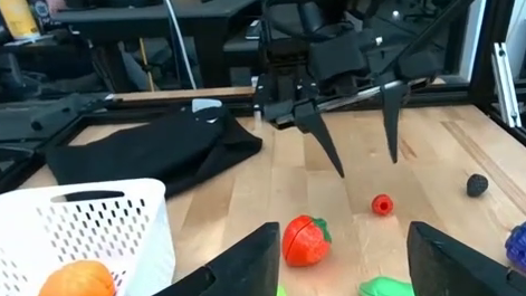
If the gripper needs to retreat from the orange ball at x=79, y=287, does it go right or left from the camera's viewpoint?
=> Right
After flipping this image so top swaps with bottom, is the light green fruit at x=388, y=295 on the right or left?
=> Right
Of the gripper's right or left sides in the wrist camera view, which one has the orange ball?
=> Left
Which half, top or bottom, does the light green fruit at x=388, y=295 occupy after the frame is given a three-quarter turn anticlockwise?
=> Bottom
